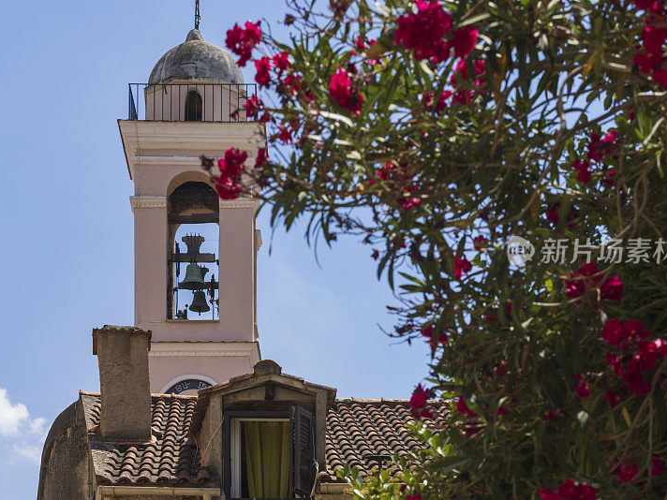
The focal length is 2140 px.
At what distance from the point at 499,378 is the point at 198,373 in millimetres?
29353

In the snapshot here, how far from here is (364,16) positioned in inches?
385

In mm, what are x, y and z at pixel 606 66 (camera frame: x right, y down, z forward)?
(1080, -725, 8467)

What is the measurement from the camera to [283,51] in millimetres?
9975

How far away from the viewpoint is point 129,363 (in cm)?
2727

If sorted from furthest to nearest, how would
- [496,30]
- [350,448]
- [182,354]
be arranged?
1. [182,354]
2. [350,448]
3. [496,30]

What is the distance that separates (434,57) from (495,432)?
5.91 ft

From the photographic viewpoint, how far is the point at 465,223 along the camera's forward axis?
9.21m

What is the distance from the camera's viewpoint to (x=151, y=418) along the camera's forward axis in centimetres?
2717

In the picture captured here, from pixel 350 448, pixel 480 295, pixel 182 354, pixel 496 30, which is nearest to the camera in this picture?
pixel 496 30

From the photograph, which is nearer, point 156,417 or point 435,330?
point 435,330

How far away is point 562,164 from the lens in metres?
11.6

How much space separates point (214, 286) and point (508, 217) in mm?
31022

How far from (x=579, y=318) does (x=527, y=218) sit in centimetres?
121

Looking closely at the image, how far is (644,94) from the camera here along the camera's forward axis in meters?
8.38

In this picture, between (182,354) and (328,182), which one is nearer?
(328,182)

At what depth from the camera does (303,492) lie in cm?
2450

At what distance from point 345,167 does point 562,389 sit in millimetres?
1284

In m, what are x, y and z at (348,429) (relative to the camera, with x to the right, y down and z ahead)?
(0.19, 2.33, 27.82)

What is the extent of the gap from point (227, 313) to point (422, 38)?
32073 millimetres

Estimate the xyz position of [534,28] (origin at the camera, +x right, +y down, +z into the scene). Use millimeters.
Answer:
(777, -857, 8275)

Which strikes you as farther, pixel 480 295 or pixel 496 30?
pixel 480 295

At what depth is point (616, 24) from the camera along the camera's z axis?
9669mm
